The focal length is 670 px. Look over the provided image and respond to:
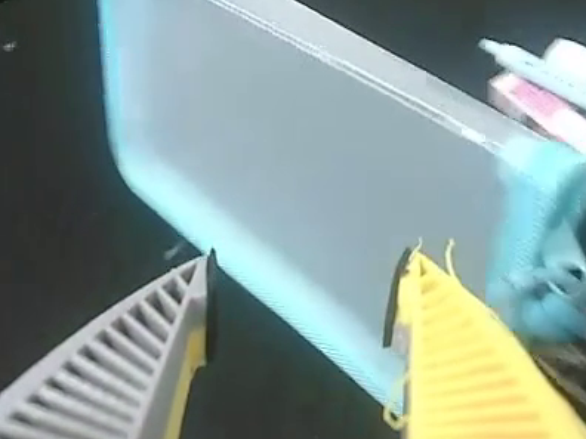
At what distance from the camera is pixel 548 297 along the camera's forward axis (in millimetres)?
162

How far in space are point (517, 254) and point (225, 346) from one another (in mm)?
153

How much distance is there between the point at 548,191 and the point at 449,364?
0.069 meters

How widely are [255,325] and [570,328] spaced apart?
5.94 inches

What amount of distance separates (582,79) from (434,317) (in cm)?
22.9

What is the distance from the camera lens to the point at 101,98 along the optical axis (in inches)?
15.48

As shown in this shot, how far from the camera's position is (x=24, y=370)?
11.64 inches

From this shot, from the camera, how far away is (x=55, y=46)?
1.415ft

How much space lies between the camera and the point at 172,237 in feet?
1.064

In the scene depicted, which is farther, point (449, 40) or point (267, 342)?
point (449, 40)

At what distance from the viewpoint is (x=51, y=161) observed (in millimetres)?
369

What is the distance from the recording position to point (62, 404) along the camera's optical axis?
0.091 metres

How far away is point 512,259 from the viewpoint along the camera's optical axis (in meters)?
0.167

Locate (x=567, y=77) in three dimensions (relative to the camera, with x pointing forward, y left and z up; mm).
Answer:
(305, -125, 65)

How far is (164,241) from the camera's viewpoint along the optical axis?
323mm

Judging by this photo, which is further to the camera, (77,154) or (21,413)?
(77,154)

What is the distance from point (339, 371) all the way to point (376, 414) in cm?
2.2

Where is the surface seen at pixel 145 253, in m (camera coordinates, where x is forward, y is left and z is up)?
(0.321, 0.070, -0.016)

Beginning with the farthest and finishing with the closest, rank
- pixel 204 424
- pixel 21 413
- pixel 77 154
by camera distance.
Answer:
pixel 77 154, pixel 204 424, pixel 21 413

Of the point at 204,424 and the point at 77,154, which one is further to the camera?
the point at 77,154

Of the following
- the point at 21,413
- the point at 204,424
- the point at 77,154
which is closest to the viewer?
the point at 21,413

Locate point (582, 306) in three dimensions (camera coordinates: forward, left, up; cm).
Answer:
(16.2, -6.8, -2.0)

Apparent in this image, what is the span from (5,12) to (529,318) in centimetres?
43.3
